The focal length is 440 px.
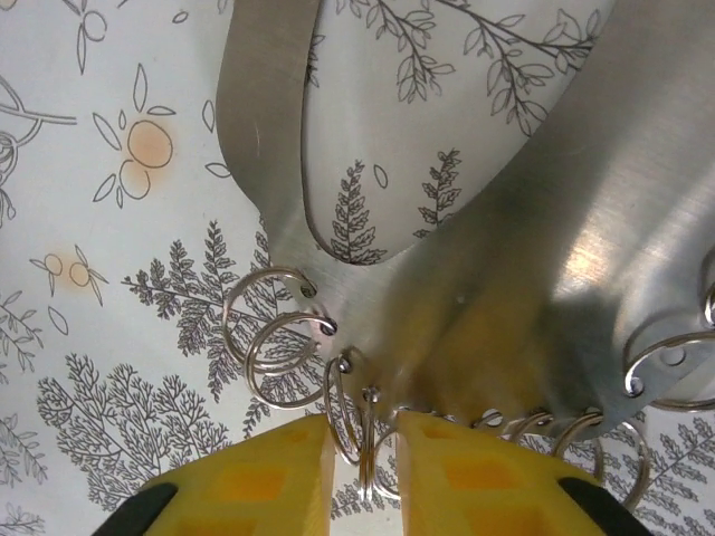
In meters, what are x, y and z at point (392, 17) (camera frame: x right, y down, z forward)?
(0.006, -0.050, 0.086)

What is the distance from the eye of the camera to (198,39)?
0.319 ft

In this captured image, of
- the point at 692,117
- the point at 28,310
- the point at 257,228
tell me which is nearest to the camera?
the point at 692,117

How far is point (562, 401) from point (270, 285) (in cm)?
7.0

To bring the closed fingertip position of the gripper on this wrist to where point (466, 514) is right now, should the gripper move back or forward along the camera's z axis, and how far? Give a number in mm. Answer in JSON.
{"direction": "back", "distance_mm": 36}

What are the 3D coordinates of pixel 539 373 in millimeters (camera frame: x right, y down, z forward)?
(38, 23, 93)

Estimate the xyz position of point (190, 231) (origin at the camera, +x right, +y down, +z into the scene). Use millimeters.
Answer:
(-42, -9, 108)

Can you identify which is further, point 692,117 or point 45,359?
point 45,359

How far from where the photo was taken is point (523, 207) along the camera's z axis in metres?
0.087

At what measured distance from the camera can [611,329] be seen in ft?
0.287

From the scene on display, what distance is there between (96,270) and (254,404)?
0.056 m

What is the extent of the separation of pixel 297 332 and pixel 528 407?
5.5cm

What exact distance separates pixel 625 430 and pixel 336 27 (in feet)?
0.340

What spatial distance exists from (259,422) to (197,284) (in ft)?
0.130

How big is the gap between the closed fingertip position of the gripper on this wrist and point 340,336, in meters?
0.023

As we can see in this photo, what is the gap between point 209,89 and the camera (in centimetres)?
9.9

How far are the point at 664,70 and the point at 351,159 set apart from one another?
0.060 metres

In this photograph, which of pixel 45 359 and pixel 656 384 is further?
pixel 45 359

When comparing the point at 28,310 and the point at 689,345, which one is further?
the point at 28,310

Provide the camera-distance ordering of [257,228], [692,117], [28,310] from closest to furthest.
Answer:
[692,117] → [257,228] → [28,310]

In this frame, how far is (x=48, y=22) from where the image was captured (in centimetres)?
10.6

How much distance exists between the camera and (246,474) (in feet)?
0.232

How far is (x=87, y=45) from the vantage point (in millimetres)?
105

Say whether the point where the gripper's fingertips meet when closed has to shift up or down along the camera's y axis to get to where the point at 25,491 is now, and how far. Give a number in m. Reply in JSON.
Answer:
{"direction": "down", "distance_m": 0.039}

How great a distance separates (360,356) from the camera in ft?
0.338

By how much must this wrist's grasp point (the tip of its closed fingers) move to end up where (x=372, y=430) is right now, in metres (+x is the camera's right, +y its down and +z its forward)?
(0.002, 0.004, 0.012)

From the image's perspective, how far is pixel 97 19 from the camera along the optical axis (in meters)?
0.103
